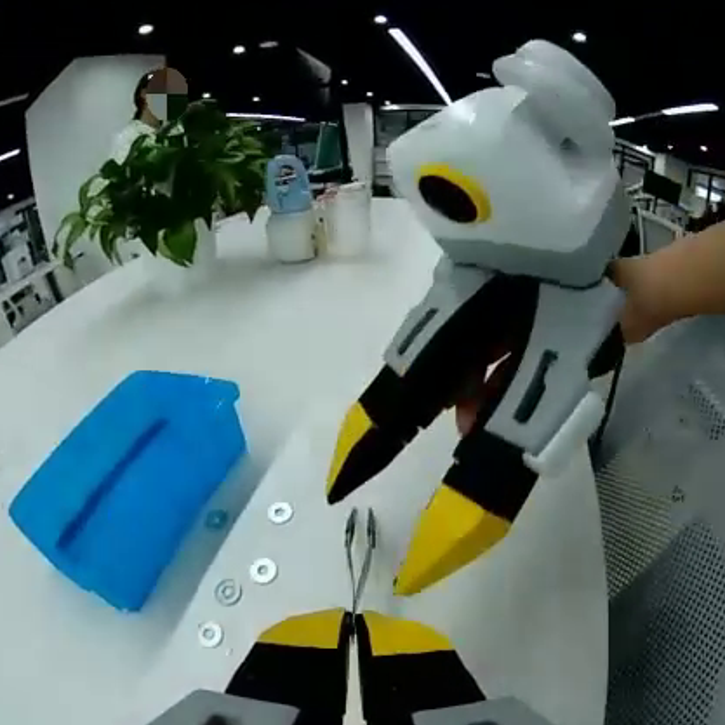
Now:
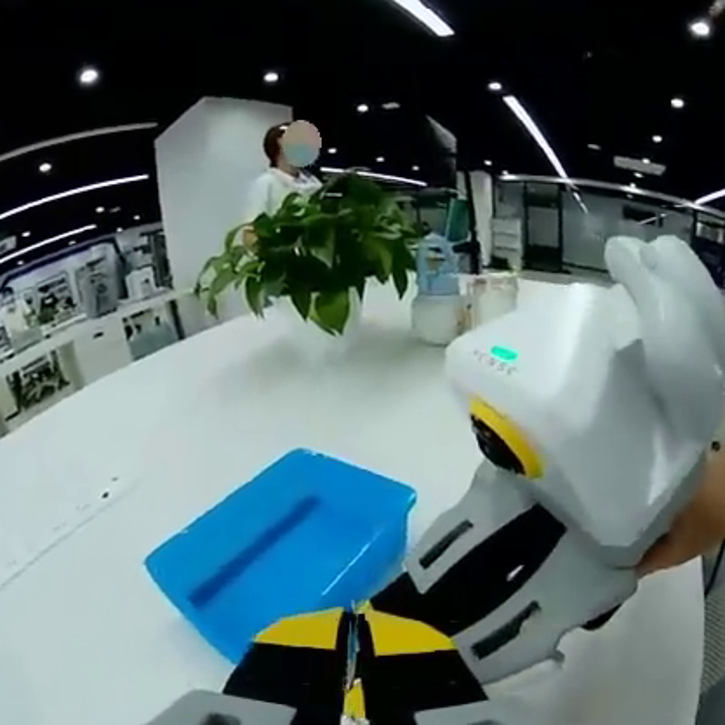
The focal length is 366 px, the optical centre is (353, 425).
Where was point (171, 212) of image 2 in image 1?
[41, 183]
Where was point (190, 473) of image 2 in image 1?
[58, 427]
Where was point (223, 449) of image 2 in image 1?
[86, 396]
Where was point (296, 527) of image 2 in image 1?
[147, 451]
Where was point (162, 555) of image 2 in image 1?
[23, 501]
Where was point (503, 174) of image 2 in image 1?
[385, 105]
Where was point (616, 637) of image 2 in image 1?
hidden
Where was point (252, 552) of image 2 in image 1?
[108, 483]
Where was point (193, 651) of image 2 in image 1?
[69, 594]
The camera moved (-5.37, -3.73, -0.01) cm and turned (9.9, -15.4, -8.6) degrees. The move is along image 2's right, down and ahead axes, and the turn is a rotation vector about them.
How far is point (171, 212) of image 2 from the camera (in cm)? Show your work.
Match in image 1: (41, 183)
Lens distortion: too large to triangulate
Depth ≈ 232.0 cm
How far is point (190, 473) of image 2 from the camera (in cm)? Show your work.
Match in image 1: (58, 427)
Lens distortion: too large to triangulate
Depth ≈ 40.9 cm
